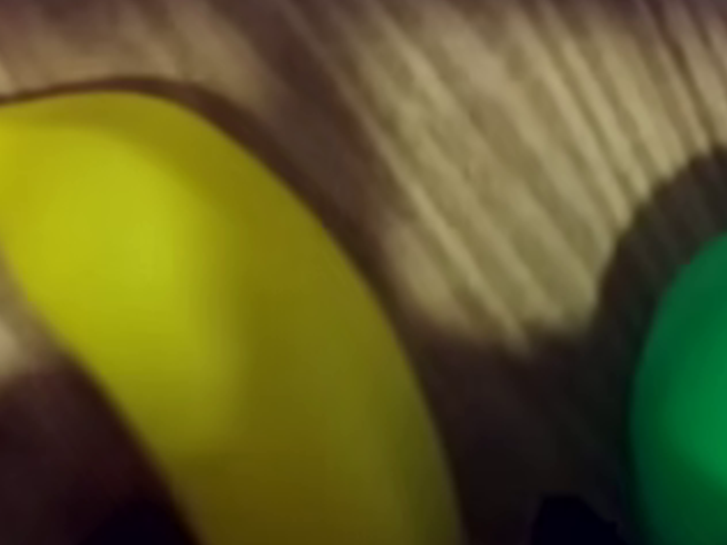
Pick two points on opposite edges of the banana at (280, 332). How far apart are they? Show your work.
True size ≈ 3.3 cm
Endpoints: (135, 436), (359, 276)
Size in pixels = √((359 − 135)² + (436 − 276)²) = 275 px
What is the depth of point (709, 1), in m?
0.123
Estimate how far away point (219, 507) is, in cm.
10.0
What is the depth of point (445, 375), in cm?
13.5
